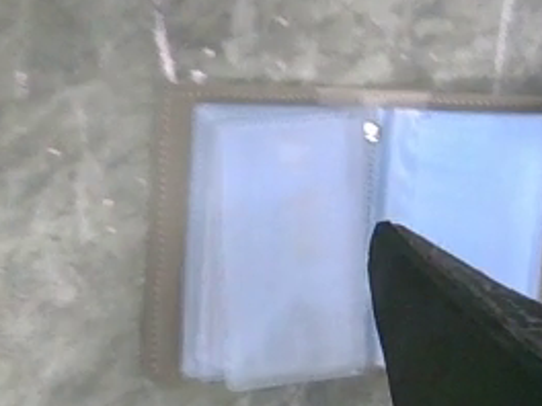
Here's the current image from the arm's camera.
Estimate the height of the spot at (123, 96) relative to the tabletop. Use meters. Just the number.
0.000
